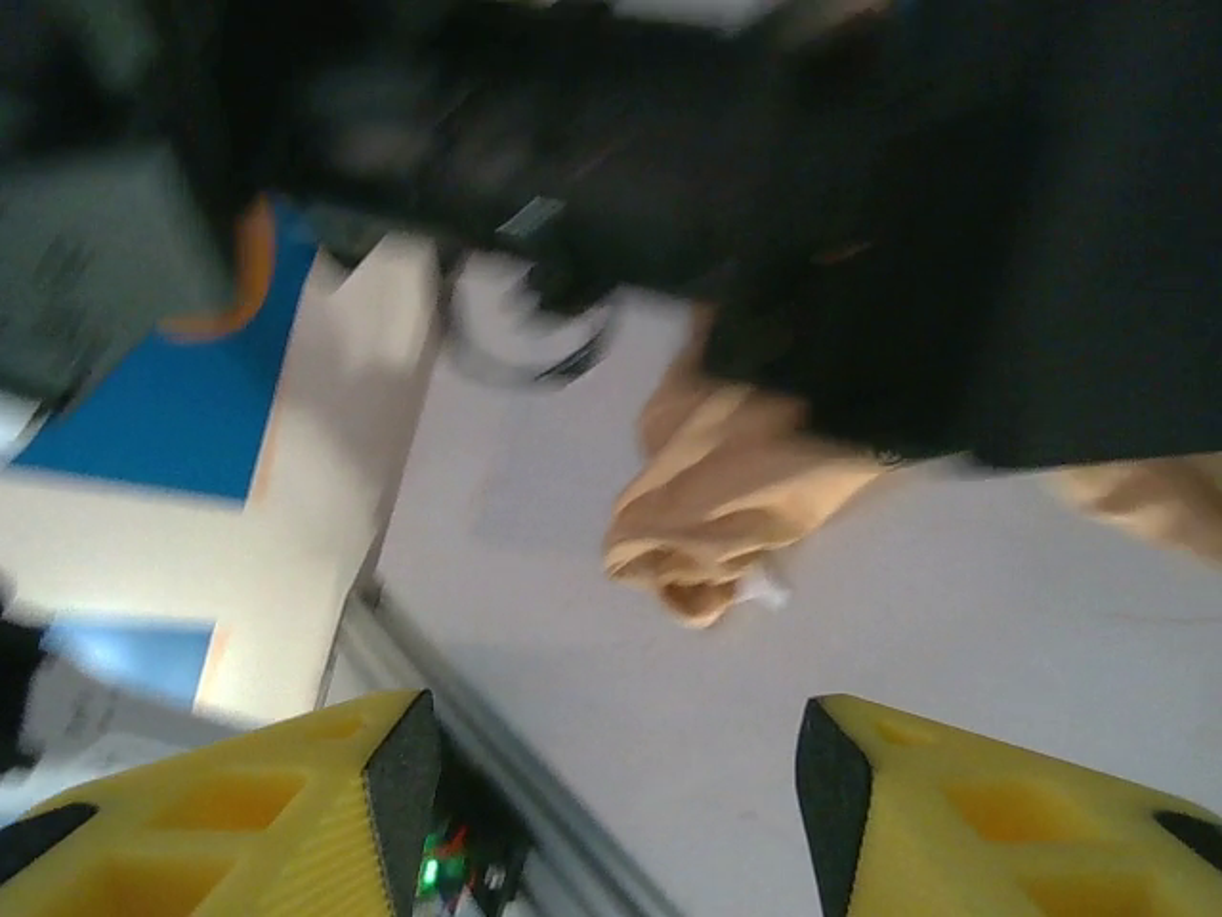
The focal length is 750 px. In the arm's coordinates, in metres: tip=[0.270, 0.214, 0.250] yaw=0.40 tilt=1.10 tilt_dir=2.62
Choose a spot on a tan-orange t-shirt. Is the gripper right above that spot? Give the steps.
Tan-orange t-shirt: pixel (745, 495)
Going straight down, the gripper lands at: (1182, 721)
Gap right in the image ≈ -0.152 m
Gap up in the image ≈ 0.103 m
Image right, in the arm's axes = (cos(yaw), sin(yaw)) = (cos(0.40), sin(0.40)) = (0.921, 0.389)
Image up, in the arm's axes = (-sin(yaw), cos(yaw)) = (-0.389, 0.921)
Move = gap right × image right + gap up × image up = -0.152 × (0.921, 0.389) + 0.103 × (-0.389, 0.921) = (-0.180, 0.036) m
Goal = tip + move = (0.270, 0.214) + (-0.180, 0.036) = (0.090, 0.250) m
Length of the move = √((-0.180)² + 0.036²) = 0.184 m
Lined up (within 0.02 m)? 0.184 ≥ 0.02, so no
